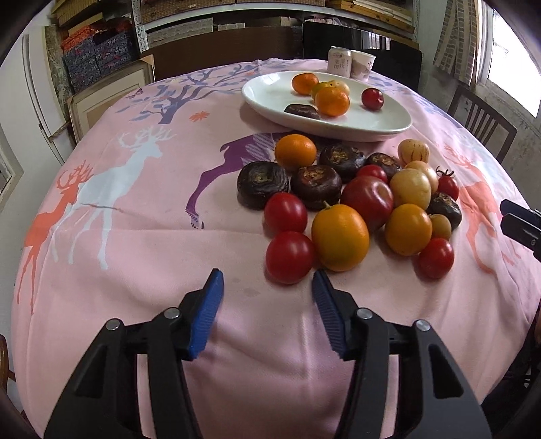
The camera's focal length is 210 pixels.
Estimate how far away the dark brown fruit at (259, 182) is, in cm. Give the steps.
Real span ~ 4.1 cm
Opposite edges: (240, 196), (282, 167)
Span in the image = sqrt((282 - 240)**2 + (196 - 167)**2) = 51 px
Depth = focal length * real span / span in the image = 210 * 4.1 / 51 = 16.9 cm
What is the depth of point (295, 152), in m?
0.171
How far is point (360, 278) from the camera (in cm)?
12.5
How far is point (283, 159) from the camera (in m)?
0.177
